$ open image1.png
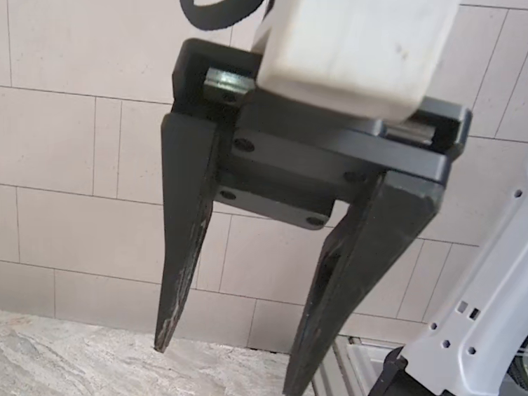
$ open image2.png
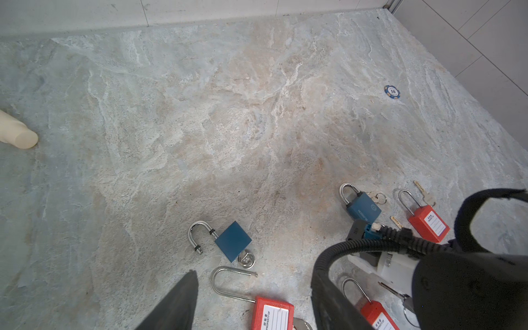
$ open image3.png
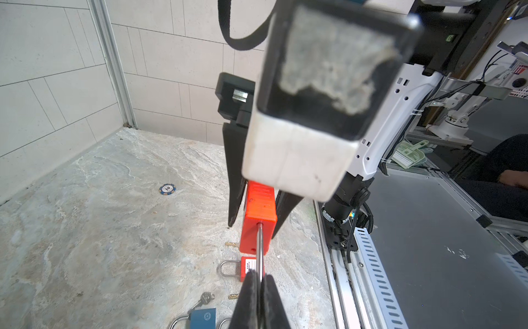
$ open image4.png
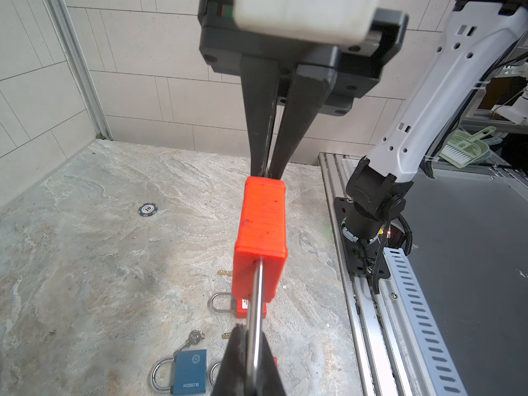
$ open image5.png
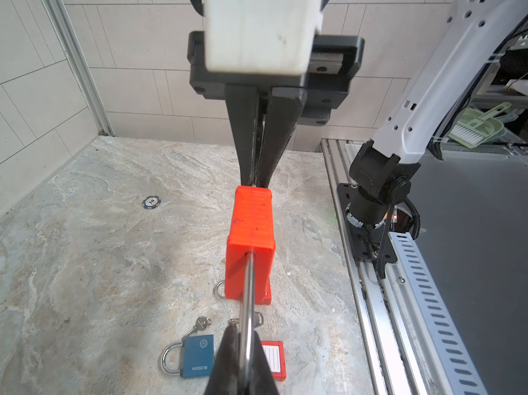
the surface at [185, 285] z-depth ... 348 mm
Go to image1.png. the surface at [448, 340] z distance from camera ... 418 mm
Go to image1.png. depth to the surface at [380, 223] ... 169 mm
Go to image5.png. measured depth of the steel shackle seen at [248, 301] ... 79 mm
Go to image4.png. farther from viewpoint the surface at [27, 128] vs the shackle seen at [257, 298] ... The surface at [27, 128]
